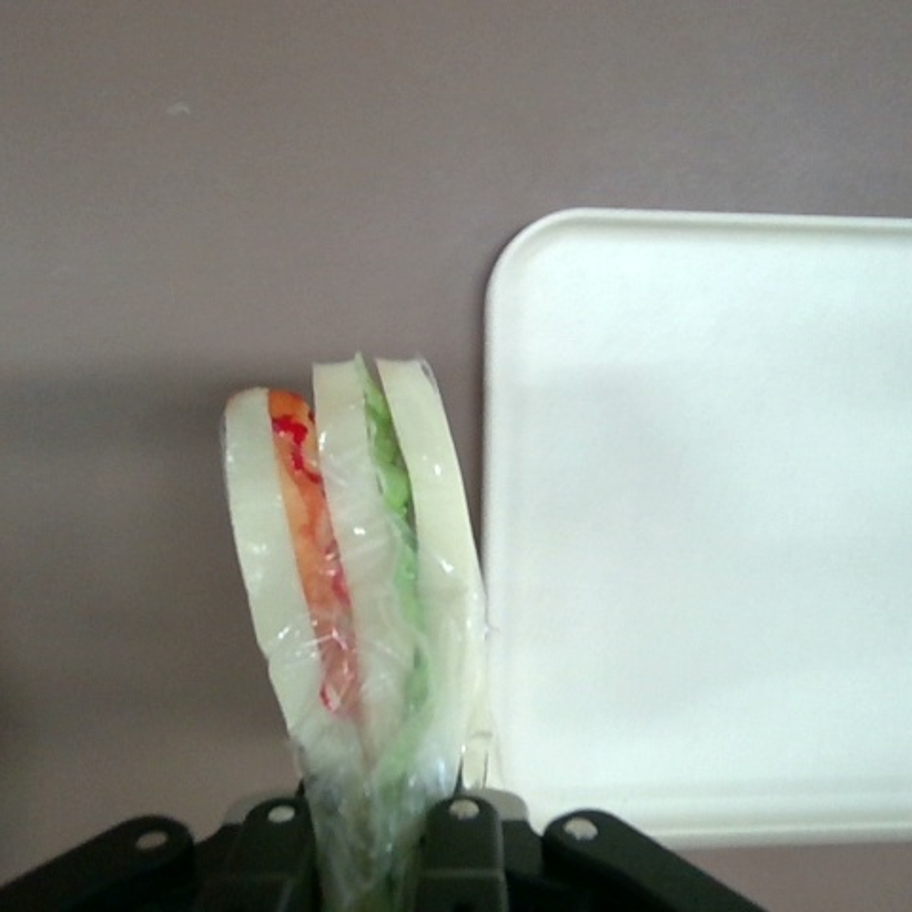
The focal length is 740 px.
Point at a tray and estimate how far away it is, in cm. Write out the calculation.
Position in the image: (789, 515)
Opposite edges: (787, 217), (787, 842)
Size in pixels = 842 - 217 = 625 px
Real size ≈ 27.7 cm
Distance = focal length × real size / size in pixels = 740 × 27.7 / 625 = 32.8 cm
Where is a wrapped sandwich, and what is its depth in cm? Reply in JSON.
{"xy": [356, 591], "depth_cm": 13.2}
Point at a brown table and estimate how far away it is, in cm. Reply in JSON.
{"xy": [164, 228], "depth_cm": 27.6}
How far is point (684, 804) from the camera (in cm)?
33.3
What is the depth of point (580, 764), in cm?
32.6
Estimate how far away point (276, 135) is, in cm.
27.3
